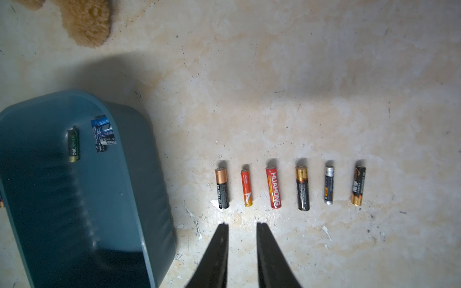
How far back from the lens is the box at 75,212? Measure in millimeters. Reply in plain English.
Measured from the camera, the box at 75,212 is 235 millimetres away.
what's the side-to-side gap from the fingers to the box at 75,212
Measure in millimeters. Reply in plain English.
Compared with the fingertips, the box at 75,212 sits off to the side by 239 millimetres to the left.
